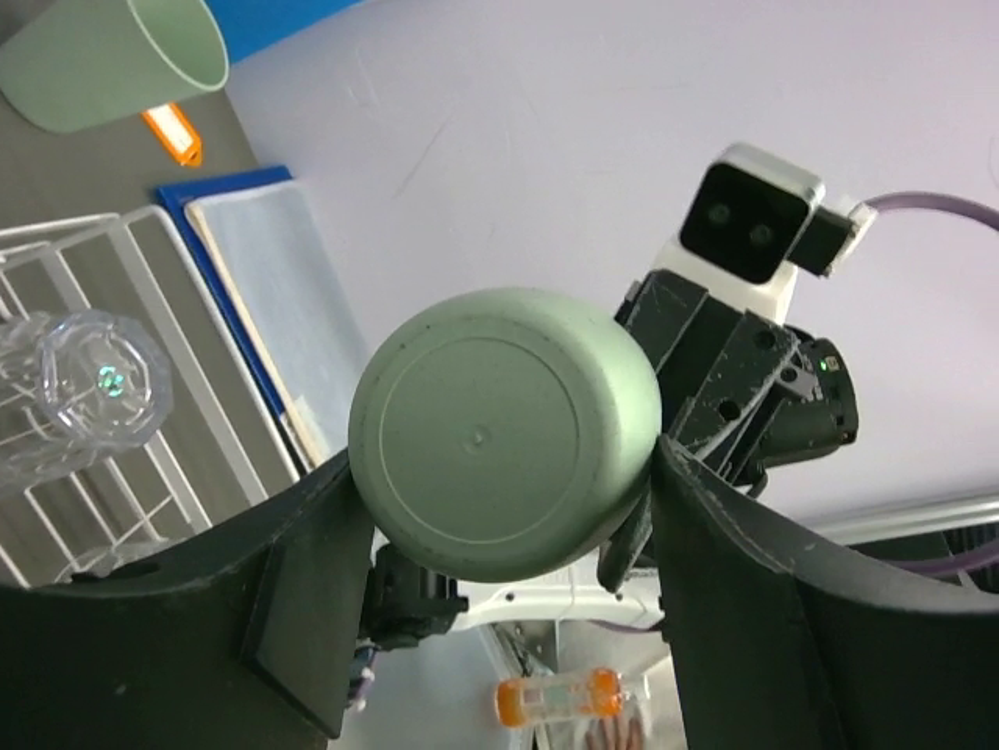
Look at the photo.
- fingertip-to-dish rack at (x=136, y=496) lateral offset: Left by 9.7 in
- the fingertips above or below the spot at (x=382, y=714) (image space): Above
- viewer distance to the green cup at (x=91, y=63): 15.1 in
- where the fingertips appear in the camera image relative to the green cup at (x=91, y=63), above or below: Below
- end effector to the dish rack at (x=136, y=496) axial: 4.4 in
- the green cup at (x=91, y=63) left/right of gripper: Left
